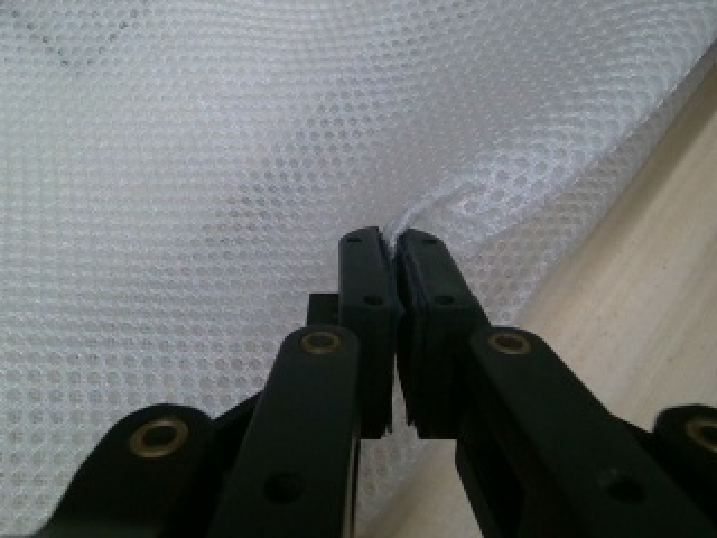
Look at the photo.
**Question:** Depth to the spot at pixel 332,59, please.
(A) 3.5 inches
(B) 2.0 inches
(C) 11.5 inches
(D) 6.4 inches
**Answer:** (D) 6.4 inches

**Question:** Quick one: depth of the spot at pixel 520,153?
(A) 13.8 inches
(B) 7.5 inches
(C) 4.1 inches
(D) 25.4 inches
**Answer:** (C) 4.1 inches

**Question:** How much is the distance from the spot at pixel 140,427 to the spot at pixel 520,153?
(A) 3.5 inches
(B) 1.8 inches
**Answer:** (A) 3.5 inches

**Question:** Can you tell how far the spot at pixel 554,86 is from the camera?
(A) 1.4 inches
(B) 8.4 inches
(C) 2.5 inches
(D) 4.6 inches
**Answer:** (D) 4.6 inches

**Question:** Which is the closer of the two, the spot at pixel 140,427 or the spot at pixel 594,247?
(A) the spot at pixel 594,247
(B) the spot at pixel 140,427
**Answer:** (B) the spot at pixel 140,427

